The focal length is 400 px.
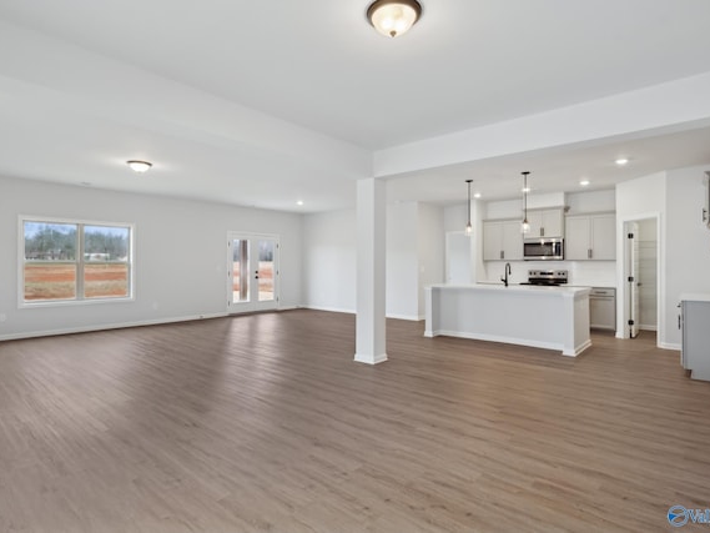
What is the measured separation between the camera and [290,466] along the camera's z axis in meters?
2.63

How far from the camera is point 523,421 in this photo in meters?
3.40

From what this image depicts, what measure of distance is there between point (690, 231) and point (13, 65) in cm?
787

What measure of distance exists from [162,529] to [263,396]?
6.59 feet

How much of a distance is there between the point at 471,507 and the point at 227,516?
1312 mm

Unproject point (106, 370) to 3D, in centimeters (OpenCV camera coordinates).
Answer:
(-308, 128, 488)

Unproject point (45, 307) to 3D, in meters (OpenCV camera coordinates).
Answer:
(-5.59, 0.74, 7.09)

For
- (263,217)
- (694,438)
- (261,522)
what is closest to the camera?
(261,522)

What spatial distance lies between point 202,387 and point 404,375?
7.50ft

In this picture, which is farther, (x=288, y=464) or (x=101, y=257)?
(x=101, y=257)

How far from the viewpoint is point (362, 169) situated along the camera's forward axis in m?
5.15

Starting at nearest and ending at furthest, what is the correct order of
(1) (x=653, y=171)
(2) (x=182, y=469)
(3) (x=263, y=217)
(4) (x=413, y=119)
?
(2) (x=182, y=469)
(4) (x=413, y=119)
(1) (x=653, y=171)
(3) (x=263, y=217)

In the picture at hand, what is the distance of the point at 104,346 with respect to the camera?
6.27 meters

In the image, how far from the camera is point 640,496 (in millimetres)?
2330

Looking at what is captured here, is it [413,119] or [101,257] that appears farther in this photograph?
[101,257]

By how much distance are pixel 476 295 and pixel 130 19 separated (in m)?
6.10

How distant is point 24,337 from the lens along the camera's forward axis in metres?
6.81

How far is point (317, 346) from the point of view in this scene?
20.9 ft

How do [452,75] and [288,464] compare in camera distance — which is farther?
[452,75]

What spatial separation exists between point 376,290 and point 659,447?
10.4ft

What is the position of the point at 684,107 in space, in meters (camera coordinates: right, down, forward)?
(2.62, -1.26, 3.27)

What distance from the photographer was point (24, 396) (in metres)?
3.92

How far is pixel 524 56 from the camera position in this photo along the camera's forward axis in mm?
2905
